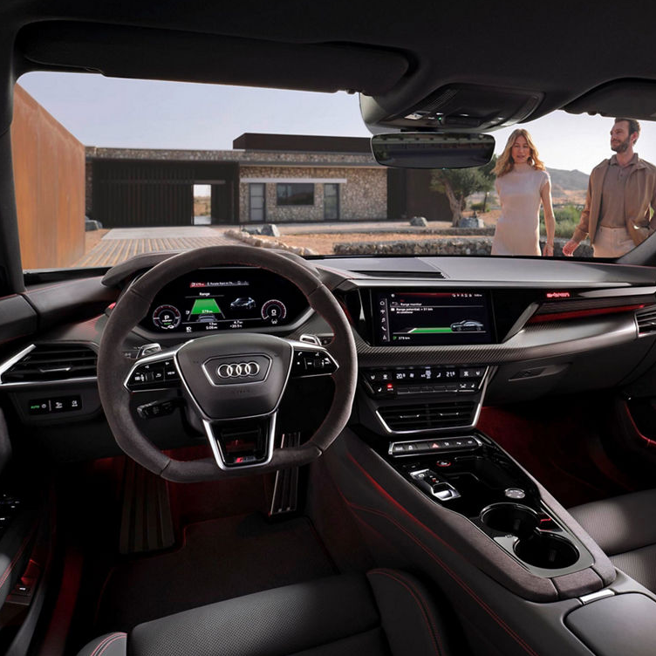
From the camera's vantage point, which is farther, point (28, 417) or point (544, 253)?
point (544, 253)

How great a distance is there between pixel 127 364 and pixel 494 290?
1.39 meters

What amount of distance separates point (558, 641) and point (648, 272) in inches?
71.4

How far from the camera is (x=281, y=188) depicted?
15.9ft

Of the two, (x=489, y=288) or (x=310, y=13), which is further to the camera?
(x=489, y=288)

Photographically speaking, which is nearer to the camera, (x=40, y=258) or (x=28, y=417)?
(x=28, y=417)

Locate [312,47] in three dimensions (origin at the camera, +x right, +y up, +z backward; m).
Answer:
(-0.04, 0.73, -1.53)

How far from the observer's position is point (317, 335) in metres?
2.00

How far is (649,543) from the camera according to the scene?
1811 mm

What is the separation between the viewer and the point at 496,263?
8.82ft

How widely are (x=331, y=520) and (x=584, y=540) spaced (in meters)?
1.04

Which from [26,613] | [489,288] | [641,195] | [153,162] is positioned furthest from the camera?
[153,162]

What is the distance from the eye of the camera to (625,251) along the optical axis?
9.21 ft

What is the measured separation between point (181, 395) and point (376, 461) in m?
0.71

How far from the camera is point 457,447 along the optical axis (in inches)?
80.9

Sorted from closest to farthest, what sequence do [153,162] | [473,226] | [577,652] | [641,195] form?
[577,652] < [641,195] < [473,226] < [153,162]

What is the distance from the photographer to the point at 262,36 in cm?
146

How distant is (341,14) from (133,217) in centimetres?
218

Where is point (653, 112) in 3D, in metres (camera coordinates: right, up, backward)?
(1.20, 0.79, -2.17)

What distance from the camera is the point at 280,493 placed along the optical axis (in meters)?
2.52

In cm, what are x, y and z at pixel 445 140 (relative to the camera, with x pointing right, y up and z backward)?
(40, 64, -202)

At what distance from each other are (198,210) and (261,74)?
1577 millimetres

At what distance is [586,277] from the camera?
7.96ft
